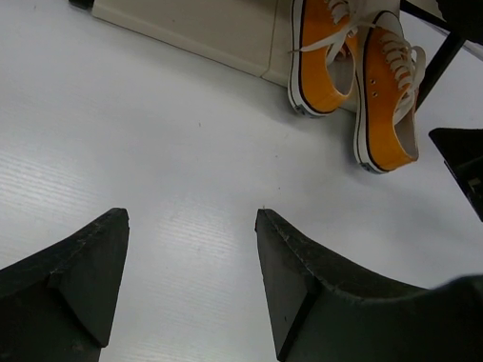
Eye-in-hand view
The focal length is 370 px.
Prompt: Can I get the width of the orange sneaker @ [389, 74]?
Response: My estimate is 2.8 in.

